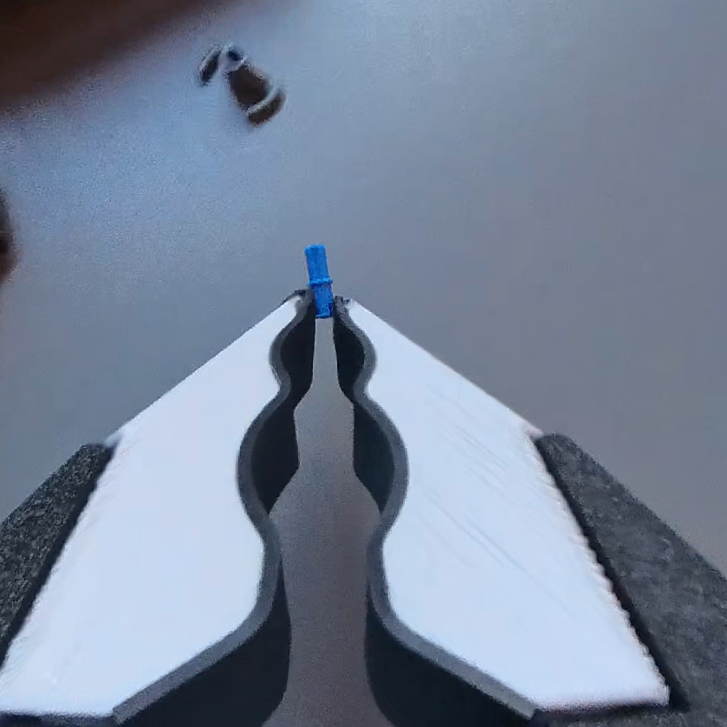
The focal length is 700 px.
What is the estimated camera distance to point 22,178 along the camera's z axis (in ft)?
0.60

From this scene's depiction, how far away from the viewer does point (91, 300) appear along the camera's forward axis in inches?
6.99

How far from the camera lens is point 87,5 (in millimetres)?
194

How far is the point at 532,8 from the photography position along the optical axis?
19.3cm

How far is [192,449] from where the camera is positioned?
9.3 cm

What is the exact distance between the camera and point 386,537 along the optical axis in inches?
3.20

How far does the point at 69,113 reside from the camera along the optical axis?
188 millimetres
